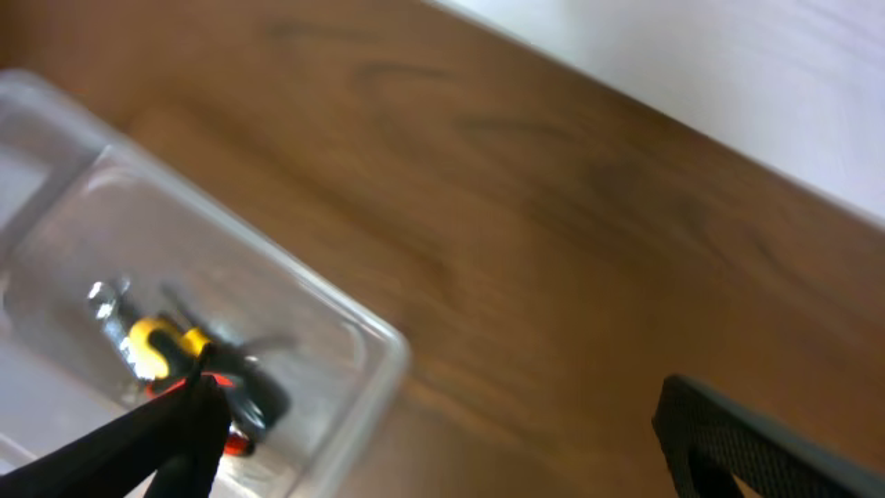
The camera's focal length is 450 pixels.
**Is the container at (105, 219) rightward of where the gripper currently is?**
no

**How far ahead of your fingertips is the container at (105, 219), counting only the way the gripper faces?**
275 millimetres or so.

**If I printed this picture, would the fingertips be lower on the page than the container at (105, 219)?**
Yes.

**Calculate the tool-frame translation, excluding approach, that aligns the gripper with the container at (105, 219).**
Move 281 millimetres left and 62 millimetres down.

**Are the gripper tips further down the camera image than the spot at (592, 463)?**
No.

